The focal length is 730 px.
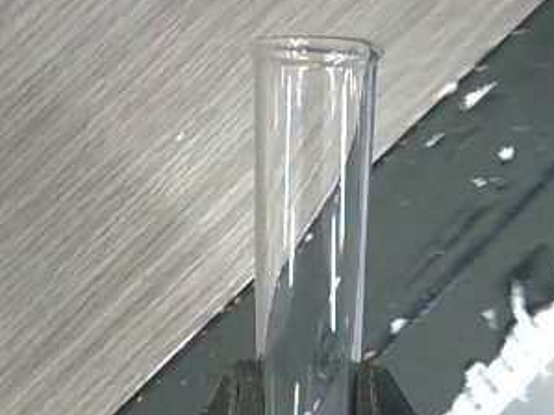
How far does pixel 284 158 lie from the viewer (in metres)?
0.120

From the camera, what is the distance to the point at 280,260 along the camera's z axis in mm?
123

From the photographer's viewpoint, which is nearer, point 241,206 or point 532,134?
point 241,206

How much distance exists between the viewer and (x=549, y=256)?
313 mm

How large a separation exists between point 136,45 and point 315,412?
0.172 m

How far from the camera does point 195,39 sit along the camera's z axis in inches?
10.50

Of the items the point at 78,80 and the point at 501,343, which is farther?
the point at 501,343

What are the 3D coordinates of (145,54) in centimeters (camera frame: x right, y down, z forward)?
(-4.5, -5.2, 26.2)

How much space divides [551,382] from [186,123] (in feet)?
0.670

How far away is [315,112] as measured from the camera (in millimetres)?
119

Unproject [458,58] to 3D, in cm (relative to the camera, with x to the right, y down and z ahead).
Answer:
(7.3, -6.0, 29.6)

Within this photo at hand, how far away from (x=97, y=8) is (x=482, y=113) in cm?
15.5

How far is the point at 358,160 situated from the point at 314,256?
0.017 m

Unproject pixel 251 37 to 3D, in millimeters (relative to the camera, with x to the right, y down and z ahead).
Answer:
(-9, -61, 272)

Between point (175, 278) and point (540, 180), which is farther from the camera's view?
point (540, 180)

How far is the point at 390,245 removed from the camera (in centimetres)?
29.6

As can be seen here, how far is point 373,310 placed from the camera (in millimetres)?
296

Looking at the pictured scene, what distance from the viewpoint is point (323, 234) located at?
120mm

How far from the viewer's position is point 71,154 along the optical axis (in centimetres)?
25.9

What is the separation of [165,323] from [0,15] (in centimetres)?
11.8

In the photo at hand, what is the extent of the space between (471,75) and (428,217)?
0.060m
